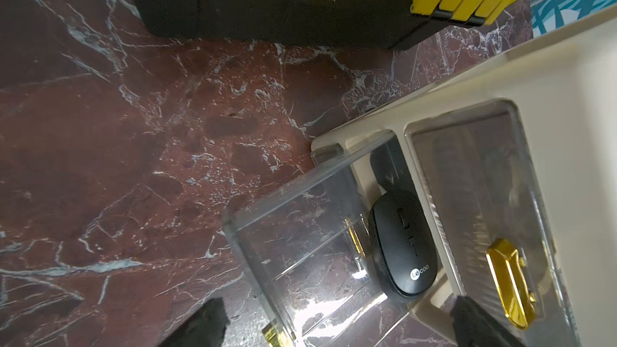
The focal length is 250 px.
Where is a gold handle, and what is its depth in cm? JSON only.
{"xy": [504, 258], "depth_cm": 13.0}
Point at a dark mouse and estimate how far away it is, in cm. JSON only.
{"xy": [404, 254], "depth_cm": 22.2}
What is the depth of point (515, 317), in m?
0.14
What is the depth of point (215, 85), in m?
0.26
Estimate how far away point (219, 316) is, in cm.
9.1
